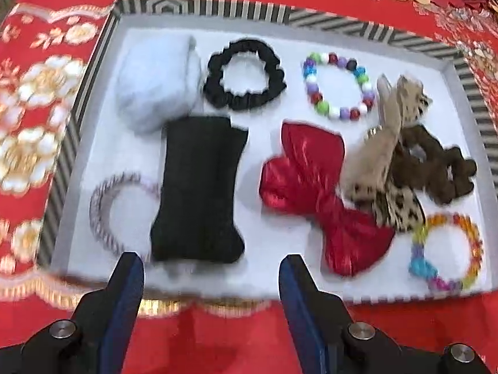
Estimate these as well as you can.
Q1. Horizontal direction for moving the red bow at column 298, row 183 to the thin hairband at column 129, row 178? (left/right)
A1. Left.

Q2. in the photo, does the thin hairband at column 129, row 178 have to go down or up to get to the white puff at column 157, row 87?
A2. Up.

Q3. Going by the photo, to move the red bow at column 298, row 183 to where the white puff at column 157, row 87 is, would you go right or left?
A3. Left.

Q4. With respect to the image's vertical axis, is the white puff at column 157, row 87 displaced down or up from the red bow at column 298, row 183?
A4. Up.

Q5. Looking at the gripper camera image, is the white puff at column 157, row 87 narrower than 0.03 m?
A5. No.

